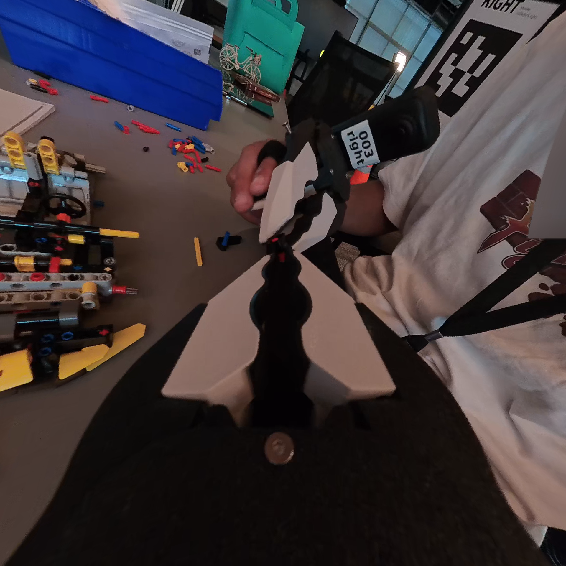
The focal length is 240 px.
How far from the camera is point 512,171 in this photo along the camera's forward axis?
0.713 ft

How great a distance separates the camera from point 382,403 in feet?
0.204

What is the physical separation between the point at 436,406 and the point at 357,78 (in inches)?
55.82

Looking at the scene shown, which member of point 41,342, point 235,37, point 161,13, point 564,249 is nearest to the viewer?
point 41,342

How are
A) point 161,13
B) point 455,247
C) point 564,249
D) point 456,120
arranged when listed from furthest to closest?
point 161,13
point 456,120
point 455,247
point 564,249

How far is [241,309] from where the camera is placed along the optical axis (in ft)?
0.305

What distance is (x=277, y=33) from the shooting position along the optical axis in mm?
1022

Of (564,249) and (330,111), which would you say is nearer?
(564,249)

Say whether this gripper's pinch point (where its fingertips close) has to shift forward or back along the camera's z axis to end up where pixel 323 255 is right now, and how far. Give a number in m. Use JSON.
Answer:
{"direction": "forward", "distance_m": 0.160}

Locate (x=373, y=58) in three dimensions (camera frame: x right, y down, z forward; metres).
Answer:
(0.389, -0.971, 1.025)

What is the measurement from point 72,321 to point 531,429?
33.6 centimetres

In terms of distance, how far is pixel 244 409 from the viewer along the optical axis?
167 millimetres

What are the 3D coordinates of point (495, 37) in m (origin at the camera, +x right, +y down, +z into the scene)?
(0.443, -0.510, 0.494)

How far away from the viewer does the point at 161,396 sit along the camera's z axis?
0.207 ft

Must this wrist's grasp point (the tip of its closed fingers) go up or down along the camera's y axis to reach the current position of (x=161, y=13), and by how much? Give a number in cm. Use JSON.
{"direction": "up", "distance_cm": 38.7}

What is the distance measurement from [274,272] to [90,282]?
0.406ft

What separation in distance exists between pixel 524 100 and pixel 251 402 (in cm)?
36.1

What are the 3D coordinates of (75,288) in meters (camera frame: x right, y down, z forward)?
(-0.134, 0.003, 0.153)

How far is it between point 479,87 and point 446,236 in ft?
0.598

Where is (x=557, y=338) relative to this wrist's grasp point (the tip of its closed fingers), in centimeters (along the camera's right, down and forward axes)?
(20.7, 5.6, 2.6)

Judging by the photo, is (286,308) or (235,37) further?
(235,37)

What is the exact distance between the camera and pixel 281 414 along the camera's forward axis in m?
0.160

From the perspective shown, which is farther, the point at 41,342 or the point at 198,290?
the point at 198,290

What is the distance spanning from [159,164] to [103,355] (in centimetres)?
28.3

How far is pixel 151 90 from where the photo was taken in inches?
15.53

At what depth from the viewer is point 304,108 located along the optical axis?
4.006 ft

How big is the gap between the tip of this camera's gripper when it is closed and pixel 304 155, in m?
0.090
